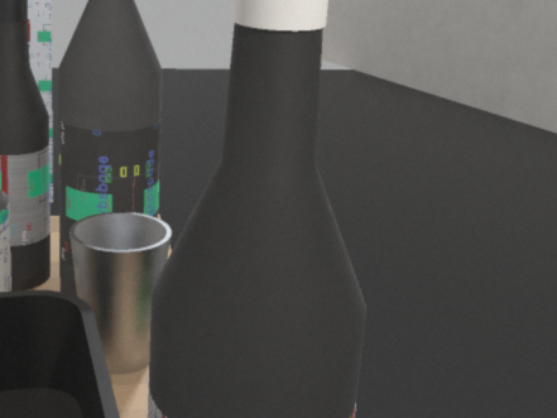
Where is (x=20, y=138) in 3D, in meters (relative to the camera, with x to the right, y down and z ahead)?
(-0.195, -0.053, 0.654)

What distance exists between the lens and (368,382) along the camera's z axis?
209.5 cm

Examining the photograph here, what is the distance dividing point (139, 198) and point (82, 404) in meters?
0.163

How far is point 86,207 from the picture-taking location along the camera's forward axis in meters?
0.635

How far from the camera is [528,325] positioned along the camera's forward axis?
243.0cm

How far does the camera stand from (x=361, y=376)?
2113 mm

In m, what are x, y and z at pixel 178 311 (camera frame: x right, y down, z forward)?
(-0.033, 0.034, 0.292)

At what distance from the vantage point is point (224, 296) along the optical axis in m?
0.284

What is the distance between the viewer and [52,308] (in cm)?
55.0

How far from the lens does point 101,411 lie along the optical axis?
0.449 metres

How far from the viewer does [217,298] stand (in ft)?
0.934

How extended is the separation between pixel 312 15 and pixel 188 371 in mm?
121

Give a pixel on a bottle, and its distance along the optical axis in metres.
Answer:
(107, 94), 0.603 metres
